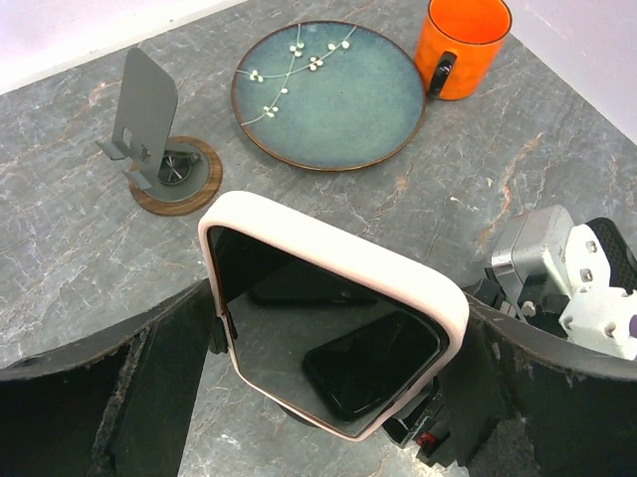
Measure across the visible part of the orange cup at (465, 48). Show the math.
True size ≈ 8.1 cm
Endpoints: (420, 37), (495, 56)
Apparent size = √((495 - 420)² + (56 - 37)²) = 77 px
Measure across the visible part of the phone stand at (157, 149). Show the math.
True size ≈ 12.3 cm
Endpoints: (121, 88), (193, 211)
Apparent size = √((193 - 121)² + (211 - 88)²) = 143 px
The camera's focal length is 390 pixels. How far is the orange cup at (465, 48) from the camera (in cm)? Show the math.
Depth = focal length · true size / apparent size = 390 · 8.1 / 77 = 41.0 cm
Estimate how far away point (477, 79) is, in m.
0.43
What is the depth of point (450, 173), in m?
0.42
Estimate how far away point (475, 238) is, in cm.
39.2
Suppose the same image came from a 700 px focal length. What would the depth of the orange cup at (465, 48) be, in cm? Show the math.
Depth = focal length · true size / apparent size = 700 · 8.1 / 77 = 73.6 cm
